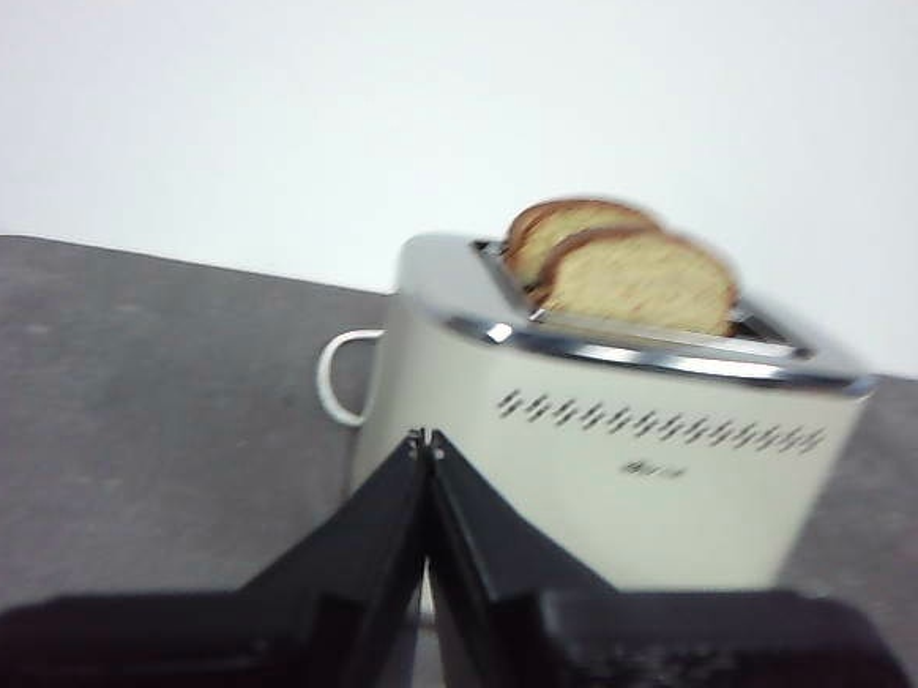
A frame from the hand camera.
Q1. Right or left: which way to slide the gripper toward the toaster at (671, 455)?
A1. right

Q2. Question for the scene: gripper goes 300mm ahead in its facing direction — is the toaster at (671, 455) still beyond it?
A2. no

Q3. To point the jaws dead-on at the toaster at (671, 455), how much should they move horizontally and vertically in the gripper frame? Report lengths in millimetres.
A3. right 118mm, then down 115mm

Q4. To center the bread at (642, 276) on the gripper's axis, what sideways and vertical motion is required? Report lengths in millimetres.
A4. right 107mm, then down 36mm

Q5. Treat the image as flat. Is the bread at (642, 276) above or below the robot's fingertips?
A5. above

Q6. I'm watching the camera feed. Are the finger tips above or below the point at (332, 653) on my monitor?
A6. above

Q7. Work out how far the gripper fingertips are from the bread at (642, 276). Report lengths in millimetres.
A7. 247mm

